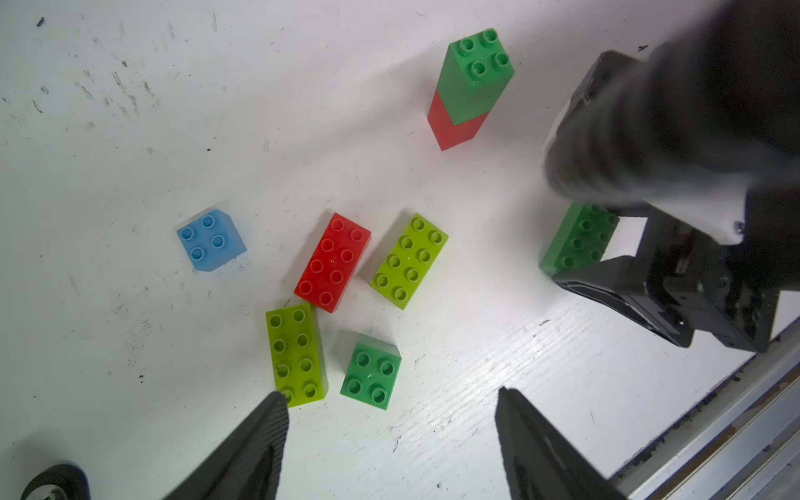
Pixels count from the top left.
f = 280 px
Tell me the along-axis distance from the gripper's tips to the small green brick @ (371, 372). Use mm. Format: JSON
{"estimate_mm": 64}
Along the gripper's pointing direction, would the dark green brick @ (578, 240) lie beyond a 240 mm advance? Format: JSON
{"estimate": false}
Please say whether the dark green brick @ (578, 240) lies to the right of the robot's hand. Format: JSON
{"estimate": true}
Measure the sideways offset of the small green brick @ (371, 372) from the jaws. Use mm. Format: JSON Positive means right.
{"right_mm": -16}
